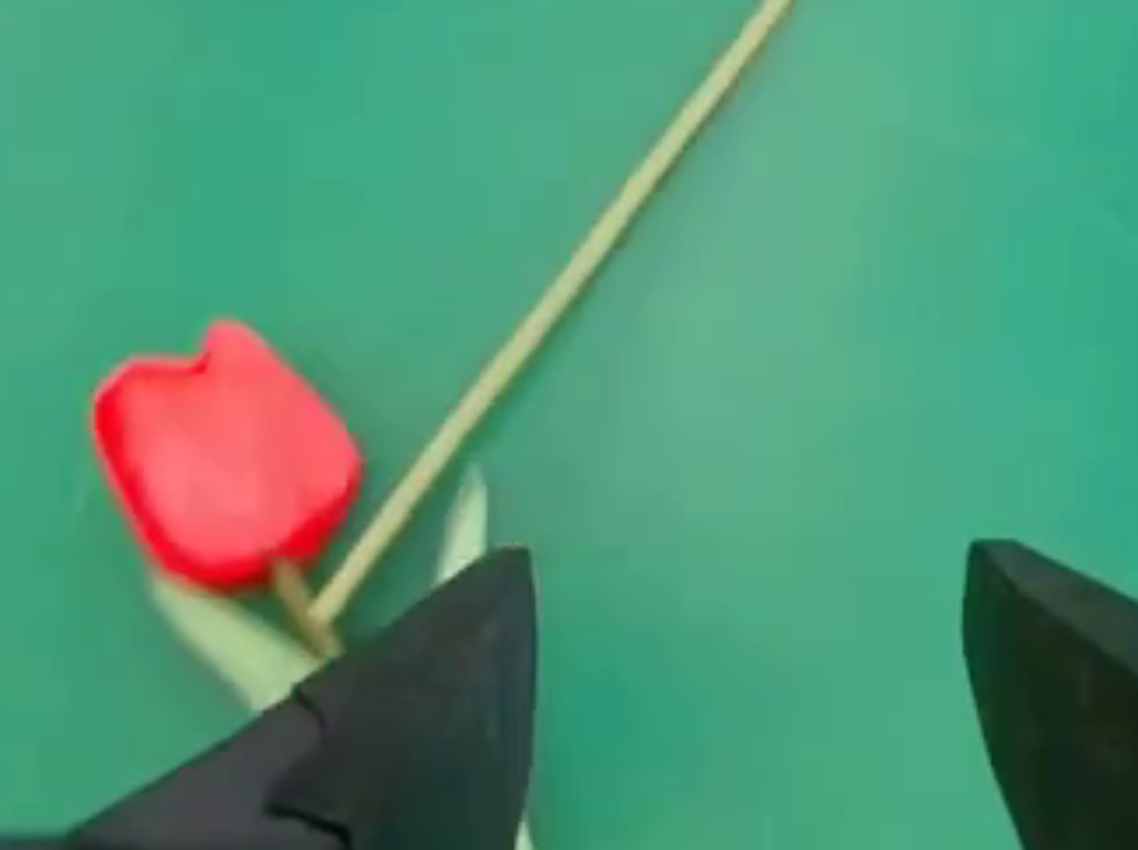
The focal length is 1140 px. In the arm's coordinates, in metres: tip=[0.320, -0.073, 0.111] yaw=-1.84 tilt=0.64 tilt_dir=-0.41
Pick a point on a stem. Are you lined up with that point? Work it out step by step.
Stem: pixel (600, 243)
Going straight down, the gripper lands at: (611, 665)
Gap right in the image: about -0.003 m
Gap up in the image: about 0.084 m
Image right, in the arm's axes = (cos(yaw), sin(yaw)) = (cos(-1.84), sin(-1.84)) = (-0.266, -0.964)
Image up, in the arm's axes = (-sin(yaw), cos(yaw)) = (0.964, -0.266)
Move = gap right * image right + gap up * image up = -0.003 * (-0.266, -0.964) + 0.084 * (0.964, -0.266) = (0.082, -0.019) m
Goal = tip + move = (0.320, -0.073) + (0.082, -0.019) = (0.402, -0.092) m
Length of the move = sqrt(0.082^2 + (-0.019)^2) = 0.084 m
Lined up (within 0.02 m)? 0.084 >= 0.02, so no
